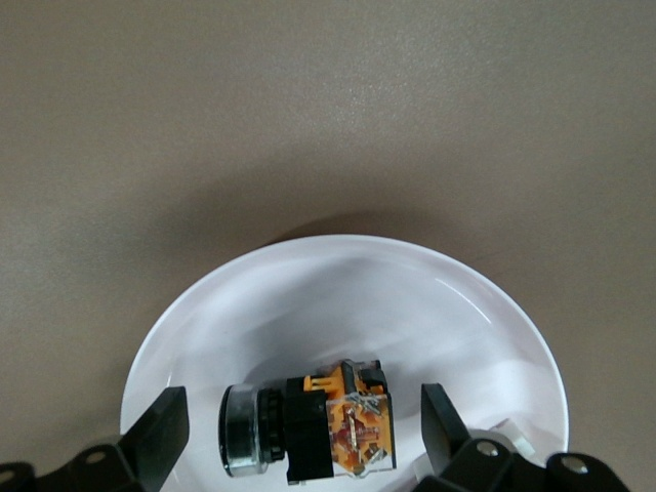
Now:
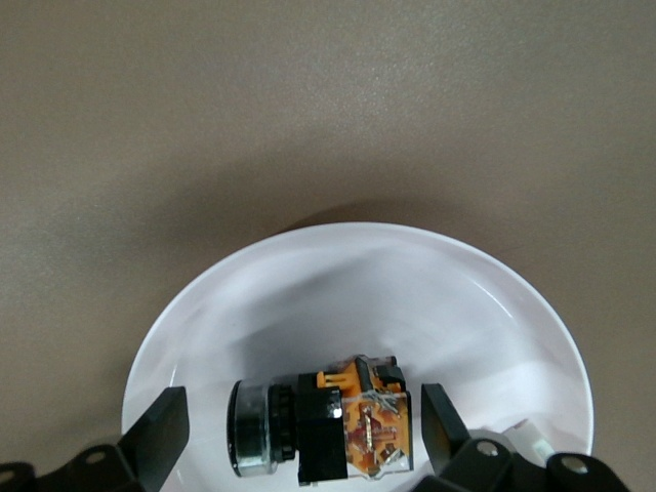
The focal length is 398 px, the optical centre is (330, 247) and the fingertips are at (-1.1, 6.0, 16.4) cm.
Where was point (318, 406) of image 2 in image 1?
[305, 408]
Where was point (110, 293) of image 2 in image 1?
[108, 304]
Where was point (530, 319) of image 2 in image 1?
[507, 324]
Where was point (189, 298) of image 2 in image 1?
[182, 308]
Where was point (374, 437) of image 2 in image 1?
[358, 437]
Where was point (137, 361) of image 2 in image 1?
[134, 368]
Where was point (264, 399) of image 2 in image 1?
[254, 402]
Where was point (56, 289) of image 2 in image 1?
[58, 301]
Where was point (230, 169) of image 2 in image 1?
[218, 186]
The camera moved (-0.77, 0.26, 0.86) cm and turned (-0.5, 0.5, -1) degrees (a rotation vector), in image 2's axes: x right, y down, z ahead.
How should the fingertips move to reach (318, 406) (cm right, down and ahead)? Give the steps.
Same point in image 1: (305, 408)
Lens distortion: small
With the camera's turn undone = (305, 408) rotated by (0.5, -0.5, 1) degrees = (299, 404)
Shift in x = 299 - 318 = -19 px
Pixels from centre = 299 - 330 = -31 px
Depth = (focal length * move right - pixels from centre * move ahead) / shift = (398 * (-0.77) - (-31) * 0.86) / (-19) = (-306.46 - (-26.66)) / (-19) = -279.8 / (-19) = 14.7 cm
Right of the camera = (x - centre x) * depth / focal length = (318 - 330) * 14.7 / 398 = -0.4 cm
Down from the camera = (y - centre y) * depth / focal length = (406 - 247) * 14.7 / 398 = 5.9 cm
From the fingertips = (right, down, depth) - fingertips = (-0.4, 5.9, 14.7) - (-1.1, 6.0, 16.4) = (0.7, -0.1, -1.7) cm
Between the fingers? yes
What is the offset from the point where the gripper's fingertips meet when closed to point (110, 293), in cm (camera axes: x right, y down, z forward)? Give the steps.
Same point in image 1: (108, 304)
Lens distortion: small
With the camera's turn undone = (108, 304) rotated by (0.5, -0.5, 1) degrees = (103, 297)
Shift in x = 103 - 110 = -7 px, too small to triangulate
Estimated depth ≈ 16.2 cm
Right of the camera = (x - centre x) * depth / focal length = (110 - 330) * 16.2 / 398 = -9.0 cm
Down from the camera = (y - centre y) * depth / focal length = (293 - 247) * 16.2 / 398 = 1.9 cm
From the fingertips = (right, down, depth) - fingertips = (-9.0, 1.9, 16.2) - (-1.1, 6.0, 16.4) = (-7.9, -4.1, -0.2) cm
Between the fingers? no
